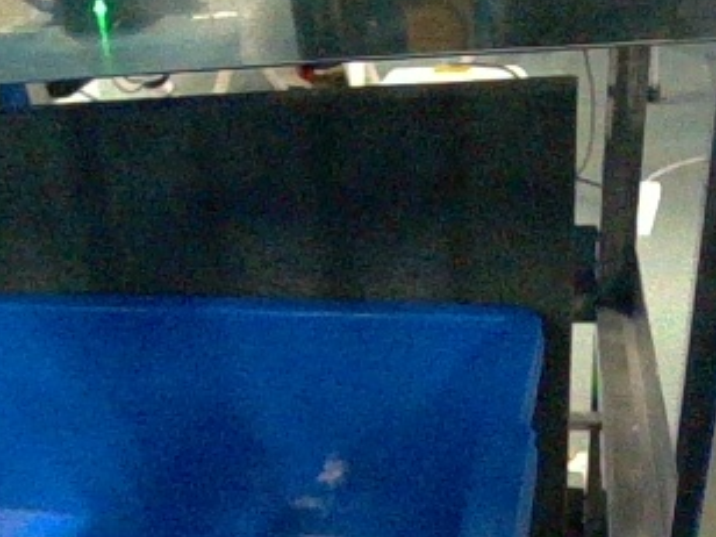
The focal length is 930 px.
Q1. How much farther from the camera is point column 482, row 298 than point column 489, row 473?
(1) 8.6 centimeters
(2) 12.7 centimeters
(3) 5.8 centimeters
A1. (2)

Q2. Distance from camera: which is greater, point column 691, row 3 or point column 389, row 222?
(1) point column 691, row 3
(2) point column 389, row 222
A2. (2)

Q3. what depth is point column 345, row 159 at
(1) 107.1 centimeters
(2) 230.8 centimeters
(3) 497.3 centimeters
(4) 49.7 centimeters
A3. (4)

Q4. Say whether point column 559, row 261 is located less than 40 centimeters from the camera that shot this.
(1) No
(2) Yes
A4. (1)

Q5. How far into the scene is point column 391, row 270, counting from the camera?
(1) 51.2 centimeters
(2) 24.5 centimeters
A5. (1)

